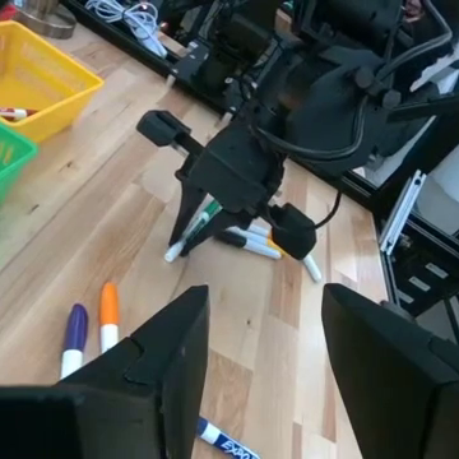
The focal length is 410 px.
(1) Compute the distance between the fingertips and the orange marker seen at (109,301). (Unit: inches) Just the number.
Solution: 9.1
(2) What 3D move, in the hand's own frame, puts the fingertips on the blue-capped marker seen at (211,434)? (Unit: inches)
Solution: left: 1.0, then down: 6.8, then forward: 4.8
